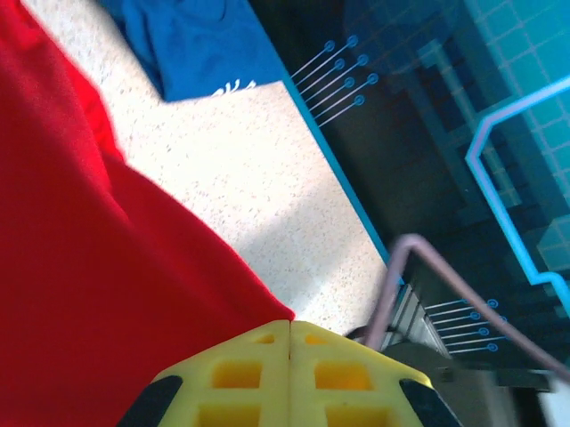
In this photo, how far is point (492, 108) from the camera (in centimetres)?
52.8

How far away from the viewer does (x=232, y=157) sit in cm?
46.1

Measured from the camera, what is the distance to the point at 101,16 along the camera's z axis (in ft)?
1.278

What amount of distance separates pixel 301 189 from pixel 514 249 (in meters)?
0.379

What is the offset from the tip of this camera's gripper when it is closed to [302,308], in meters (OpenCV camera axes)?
(0.022, 0.090, 0.359)

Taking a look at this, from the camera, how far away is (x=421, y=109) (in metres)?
0.580

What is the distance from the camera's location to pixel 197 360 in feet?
0.228

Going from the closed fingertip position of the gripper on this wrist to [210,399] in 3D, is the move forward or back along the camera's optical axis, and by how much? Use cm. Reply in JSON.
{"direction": "back", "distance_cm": 3.5}

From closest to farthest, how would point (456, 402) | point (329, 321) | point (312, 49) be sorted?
point (456, 402) → point (329, 321) → point (312, 49)

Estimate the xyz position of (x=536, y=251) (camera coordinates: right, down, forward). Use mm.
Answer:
(417, 63, 568)

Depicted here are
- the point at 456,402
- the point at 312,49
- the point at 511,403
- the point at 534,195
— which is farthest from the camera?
the point at 312,49

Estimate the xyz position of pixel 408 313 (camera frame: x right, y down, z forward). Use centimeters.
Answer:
(23.5, 19.1, 65.6)

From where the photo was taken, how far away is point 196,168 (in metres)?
0.409

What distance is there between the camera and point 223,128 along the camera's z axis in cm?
46.9

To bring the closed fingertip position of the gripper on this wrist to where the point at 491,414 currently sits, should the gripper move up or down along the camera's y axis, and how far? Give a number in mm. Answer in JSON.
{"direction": "down", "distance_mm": 58}

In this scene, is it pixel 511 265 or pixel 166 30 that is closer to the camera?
pixel 166 30

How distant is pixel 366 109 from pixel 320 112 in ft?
0.304

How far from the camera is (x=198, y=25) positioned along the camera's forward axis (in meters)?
0.458

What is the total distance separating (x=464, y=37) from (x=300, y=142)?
0.293 meters

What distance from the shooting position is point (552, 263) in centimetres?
56.2

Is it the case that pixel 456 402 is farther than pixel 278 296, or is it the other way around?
pixel 278 296

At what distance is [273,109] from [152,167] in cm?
27.3

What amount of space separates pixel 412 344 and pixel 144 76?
395 millimetres

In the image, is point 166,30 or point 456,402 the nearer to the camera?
point 456,402

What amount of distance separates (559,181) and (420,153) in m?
0.206

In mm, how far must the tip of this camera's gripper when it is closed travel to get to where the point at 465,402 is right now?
119

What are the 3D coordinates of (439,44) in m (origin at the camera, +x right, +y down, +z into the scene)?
(0.240, -0.263, 0.533)
